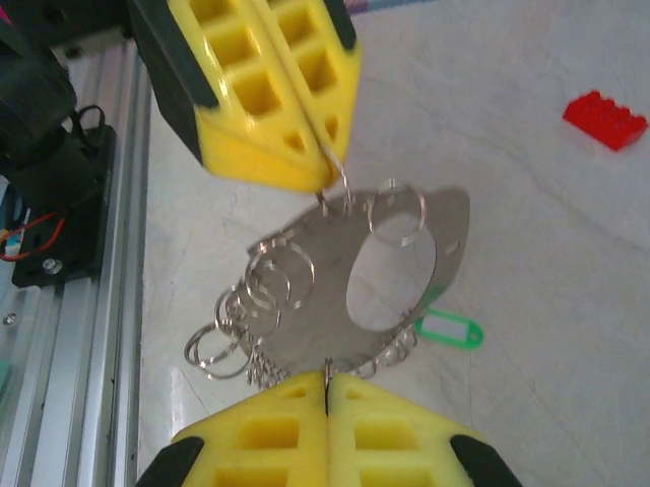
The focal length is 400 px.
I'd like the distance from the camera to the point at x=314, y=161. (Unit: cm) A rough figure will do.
Maybe 11 centimeters.
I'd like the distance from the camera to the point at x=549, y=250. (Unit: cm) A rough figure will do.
Maybe 31 centimeters.
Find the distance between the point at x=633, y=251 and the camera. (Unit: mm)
I'd say 307 millimeters.
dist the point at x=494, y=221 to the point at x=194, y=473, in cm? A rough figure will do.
Approximately 33 centimeters.
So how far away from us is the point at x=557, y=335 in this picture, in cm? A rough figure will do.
It's 27 centimeters away.
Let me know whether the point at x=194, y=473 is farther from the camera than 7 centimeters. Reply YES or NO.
NO
